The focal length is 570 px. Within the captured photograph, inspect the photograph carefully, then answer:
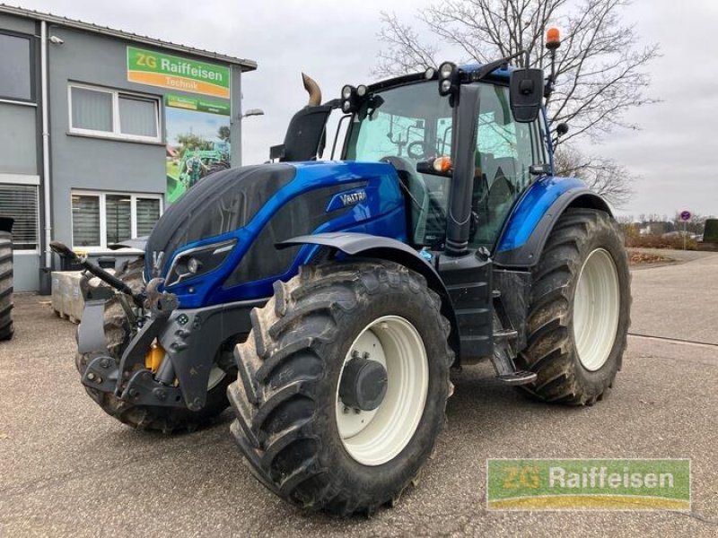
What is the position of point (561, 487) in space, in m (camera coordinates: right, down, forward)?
(1.02, 1.10, 2.88)

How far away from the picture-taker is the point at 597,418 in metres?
3.86

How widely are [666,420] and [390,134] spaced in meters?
2.67

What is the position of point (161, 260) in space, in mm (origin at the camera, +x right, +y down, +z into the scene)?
(-1004, -43, 2924)

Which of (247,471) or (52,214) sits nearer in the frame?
(247,471)

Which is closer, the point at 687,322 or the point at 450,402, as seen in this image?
the point at 450,402

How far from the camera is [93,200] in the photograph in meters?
12.3

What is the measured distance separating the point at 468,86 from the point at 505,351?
5.39 ft

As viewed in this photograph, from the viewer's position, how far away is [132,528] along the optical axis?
2467mm

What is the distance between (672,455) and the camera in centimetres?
325

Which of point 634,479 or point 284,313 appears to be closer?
point 284,313

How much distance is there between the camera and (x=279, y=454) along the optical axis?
222 cm

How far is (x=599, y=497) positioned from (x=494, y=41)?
17.5 m

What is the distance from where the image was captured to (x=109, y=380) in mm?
2775

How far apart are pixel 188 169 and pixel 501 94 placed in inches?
423

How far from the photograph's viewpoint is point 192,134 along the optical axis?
13.5 meters

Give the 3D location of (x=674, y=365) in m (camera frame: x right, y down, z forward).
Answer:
(3.01, 0.92, 5.46)

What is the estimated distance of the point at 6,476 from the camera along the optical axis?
3.05m

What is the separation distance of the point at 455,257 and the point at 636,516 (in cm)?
165

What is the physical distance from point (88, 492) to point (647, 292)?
11756 millimetres

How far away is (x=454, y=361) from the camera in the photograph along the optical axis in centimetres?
320

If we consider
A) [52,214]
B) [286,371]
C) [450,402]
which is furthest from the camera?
[52,214]

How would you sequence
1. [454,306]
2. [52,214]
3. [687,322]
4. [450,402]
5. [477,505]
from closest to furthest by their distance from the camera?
[477,505] → [454,306] → [450,402] → [687,322] → [52,214]
